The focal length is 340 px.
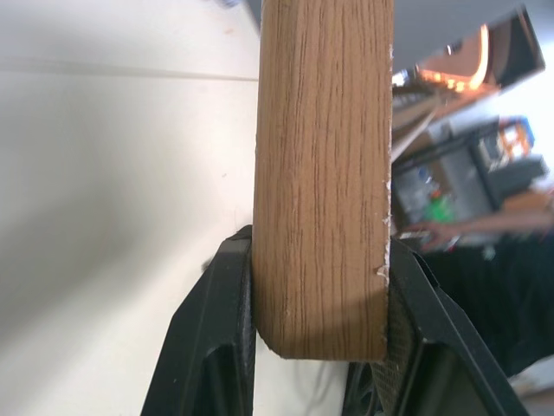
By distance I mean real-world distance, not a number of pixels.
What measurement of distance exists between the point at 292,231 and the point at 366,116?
1.15 inches

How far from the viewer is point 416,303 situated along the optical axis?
6.4 centimetres

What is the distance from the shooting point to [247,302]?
0.229 ft

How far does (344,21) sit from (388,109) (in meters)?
0.02

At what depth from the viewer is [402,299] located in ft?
0.21

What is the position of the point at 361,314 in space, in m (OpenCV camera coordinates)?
(0.017, 0.022, 0.070)

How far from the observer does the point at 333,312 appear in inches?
2.76

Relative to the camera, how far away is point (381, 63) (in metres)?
0.07

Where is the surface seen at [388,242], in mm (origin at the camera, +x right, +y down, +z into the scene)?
(23, 7, 71)

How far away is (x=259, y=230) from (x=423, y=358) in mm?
40

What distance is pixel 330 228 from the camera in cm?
7.0

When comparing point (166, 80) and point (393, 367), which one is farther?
point (166, 80)

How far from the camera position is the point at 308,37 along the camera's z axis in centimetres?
7.3

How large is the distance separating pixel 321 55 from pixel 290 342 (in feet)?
0.20

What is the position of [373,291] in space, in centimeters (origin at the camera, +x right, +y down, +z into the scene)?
(2.0, 1.7, 7.0)

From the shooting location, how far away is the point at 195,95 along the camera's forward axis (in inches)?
12.41

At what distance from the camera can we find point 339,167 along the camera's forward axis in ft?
0.23

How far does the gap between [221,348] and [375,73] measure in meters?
0.06

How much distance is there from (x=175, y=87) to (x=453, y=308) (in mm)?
288

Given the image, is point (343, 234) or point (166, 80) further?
point (166, 80)
